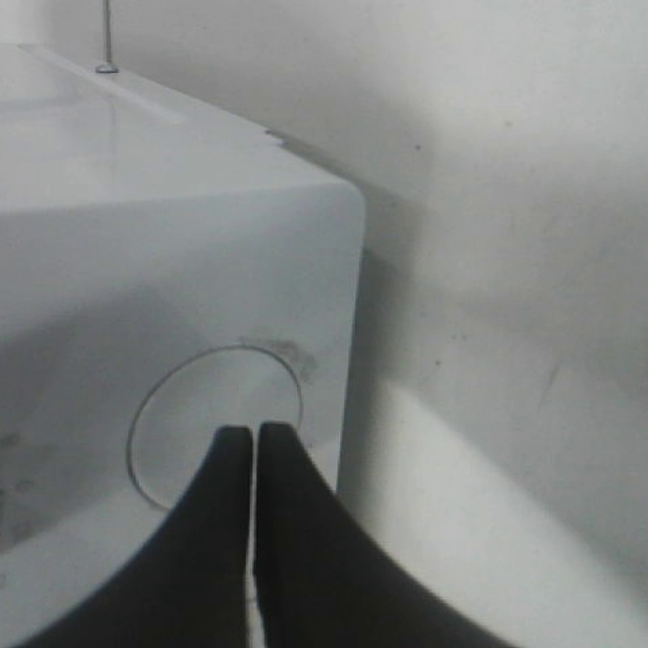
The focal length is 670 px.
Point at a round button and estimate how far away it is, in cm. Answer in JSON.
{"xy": [176, 438], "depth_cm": 13.0}
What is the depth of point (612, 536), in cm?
10.4
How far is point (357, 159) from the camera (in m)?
0.156
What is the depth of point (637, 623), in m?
0.101
